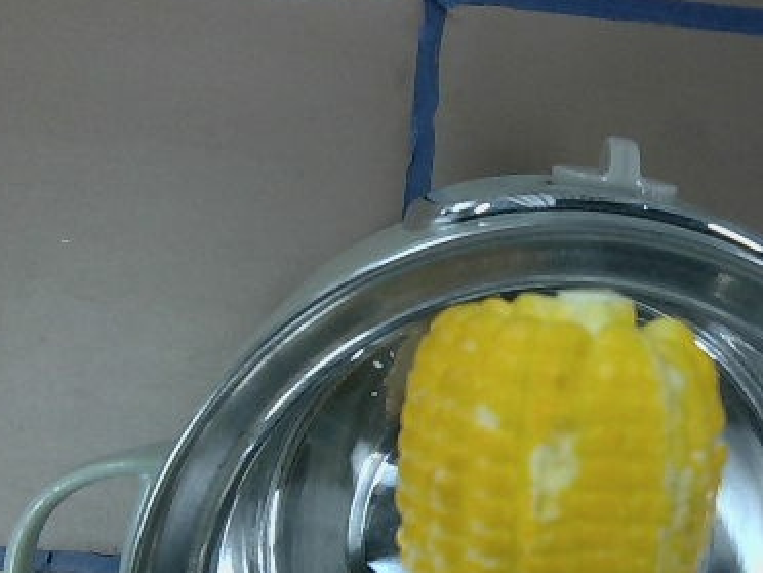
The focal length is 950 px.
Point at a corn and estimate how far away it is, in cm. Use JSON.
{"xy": [560, 428], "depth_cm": 14.6}
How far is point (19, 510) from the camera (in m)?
0.385
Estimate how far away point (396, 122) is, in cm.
36.8
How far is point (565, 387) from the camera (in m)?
0.148
